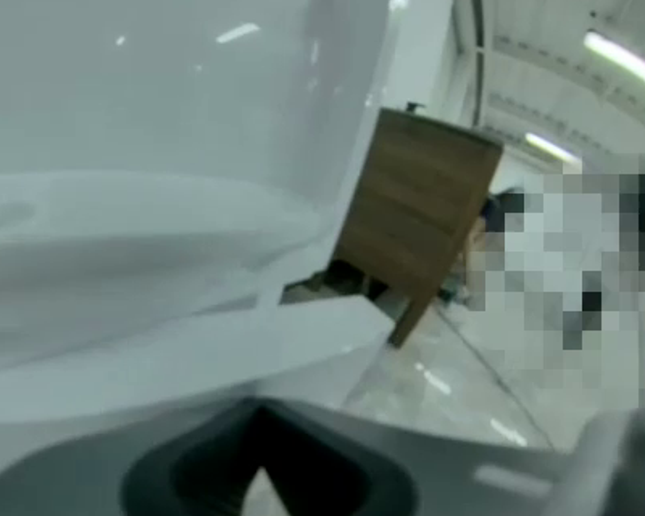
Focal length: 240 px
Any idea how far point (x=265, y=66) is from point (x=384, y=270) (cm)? 83.5 centimetres
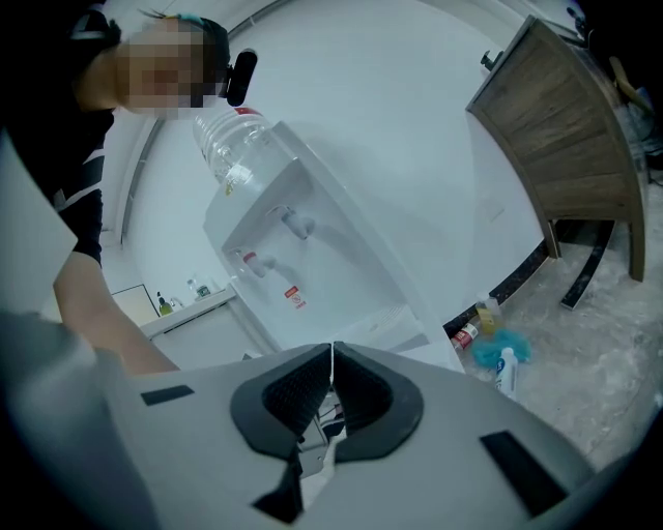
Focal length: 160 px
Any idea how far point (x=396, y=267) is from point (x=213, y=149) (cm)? 54.8 centimetres
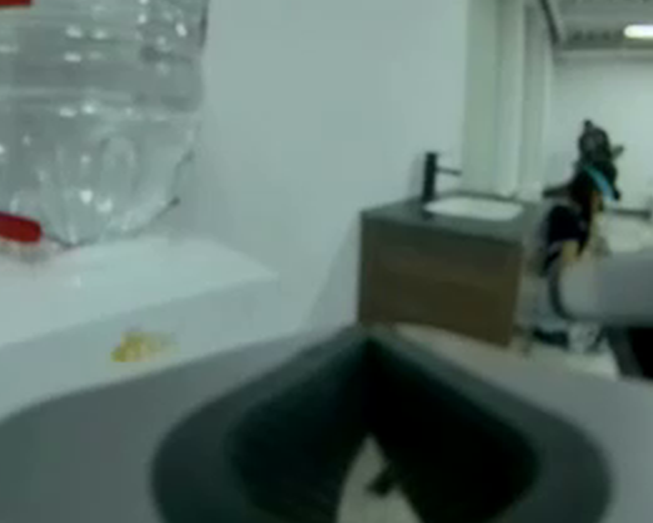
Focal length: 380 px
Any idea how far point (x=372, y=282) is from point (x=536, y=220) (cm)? 54.8 centimetres
